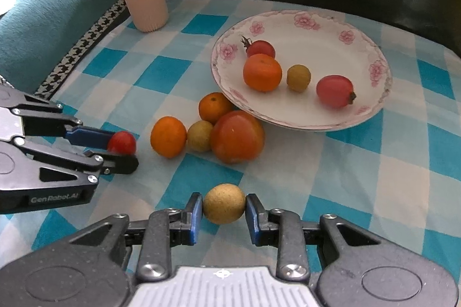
For my lab report, what is the width of the orange at 168,139?
A. 47 mm B. 105 mm C. 70 mm D. 31 mm
D. 31 mm
how far apart the floral plate at 315,40 and the big tomato at 238,133
A. 172 mm B. 81 mm C. 55 mm D. 118 mm
A. 172 mm
How far should the jaws open to grab the big tomato at 238,133?
A. 95 mm B. 42 mm C. 63 mm
B. 42 mm
Depth reading at the big tomato at 238,133?
A. 350 mm B. 692 mm C. 90 mm D. 177 mm
D. 177 mm
Give me the range from the camera to the floral plate.
A. 120 mm B. 255 mm
B. 255 mm
